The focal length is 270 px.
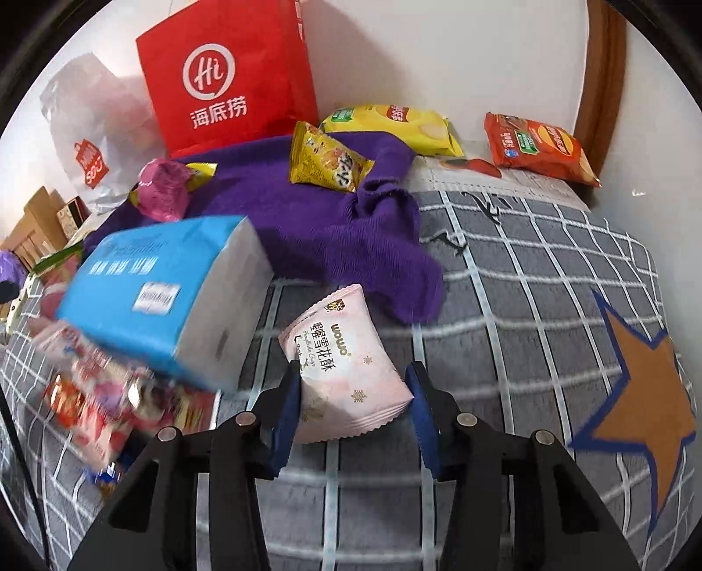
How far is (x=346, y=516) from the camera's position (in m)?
0.090

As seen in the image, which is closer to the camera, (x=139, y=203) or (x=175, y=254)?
(x=175, y=254)

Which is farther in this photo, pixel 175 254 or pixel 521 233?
pixel 521 233

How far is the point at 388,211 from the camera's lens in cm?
15.8

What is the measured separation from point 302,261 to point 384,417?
10.4 cm

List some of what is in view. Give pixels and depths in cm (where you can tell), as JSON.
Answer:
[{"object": "grey checked bedding", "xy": [525, 285], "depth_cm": 15.9}, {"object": "purple towel", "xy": [315, 219]}, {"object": "magenta packet", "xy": [164, 189], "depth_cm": 20.8}, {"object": "pale pink snack packet", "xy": [347, 377], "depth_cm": 10.2}, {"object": "orange-red chip bag", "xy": [539, 148], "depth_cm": 27.0}, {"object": "small yellow packet", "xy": [327, 159], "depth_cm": 21.7}]

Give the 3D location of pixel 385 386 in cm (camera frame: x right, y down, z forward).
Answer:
(1.1, 3.3, 10.0)

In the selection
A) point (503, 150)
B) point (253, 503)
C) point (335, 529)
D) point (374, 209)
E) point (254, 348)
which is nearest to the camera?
point (253, 503)

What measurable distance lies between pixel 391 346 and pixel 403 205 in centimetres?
9.0

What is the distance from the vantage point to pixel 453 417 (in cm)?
7.7

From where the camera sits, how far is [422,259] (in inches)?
5.93

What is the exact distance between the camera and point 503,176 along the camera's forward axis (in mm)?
277

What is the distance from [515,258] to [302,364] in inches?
6.51

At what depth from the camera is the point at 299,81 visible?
25.4 centimetres

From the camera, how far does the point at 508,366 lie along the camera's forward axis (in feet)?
0.410

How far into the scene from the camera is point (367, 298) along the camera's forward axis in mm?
161

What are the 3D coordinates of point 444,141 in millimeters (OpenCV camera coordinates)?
(109, -194, 282)

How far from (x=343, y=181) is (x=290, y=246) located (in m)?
0.103
